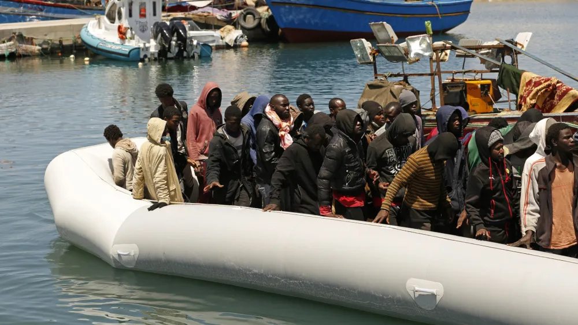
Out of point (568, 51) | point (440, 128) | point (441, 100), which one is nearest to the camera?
point (440, 128)

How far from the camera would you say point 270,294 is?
283 inches

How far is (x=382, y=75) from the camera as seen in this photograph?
11.7 metres

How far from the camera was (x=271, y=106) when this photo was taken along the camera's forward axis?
291 inches

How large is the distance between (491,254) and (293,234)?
5.84 ft

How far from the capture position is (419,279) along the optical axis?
600cm

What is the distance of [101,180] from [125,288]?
139cm

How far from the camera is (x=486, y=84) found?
11930mm

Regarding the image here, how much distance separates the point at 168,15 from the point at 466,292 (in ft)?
126

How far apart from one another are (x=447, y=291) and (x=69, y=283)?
4.24 meters

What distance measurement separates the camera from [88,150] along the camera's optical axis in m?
9.40

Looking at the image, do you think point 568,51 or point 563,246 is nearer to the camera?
point 563,246

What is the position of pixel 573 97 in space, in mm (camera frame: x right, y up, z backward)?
(3980, 911, -10344)

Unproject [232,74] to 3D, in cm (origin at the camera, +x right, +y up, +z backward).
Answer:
(-209, 327, -2739)

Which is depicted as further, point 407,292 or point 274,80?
point 274,80

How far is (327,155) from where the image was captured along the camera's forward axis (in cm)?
653

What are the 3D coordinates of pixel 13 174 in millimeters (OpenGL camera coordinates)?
(-4795, -216, -12828)

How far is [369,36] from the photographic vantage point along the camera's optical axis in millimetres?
38875

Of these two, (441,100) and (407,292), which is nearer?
(407,292)

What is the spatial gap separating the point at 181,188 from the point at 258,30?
108 ft

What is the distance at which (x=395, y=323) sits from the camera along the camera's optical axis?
6531mm

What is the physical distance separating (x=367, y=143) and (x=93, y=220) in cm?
306

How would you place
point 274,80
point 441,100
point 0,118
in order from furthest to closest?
1. point 274,80
2. point 0,118
3. point 441,100
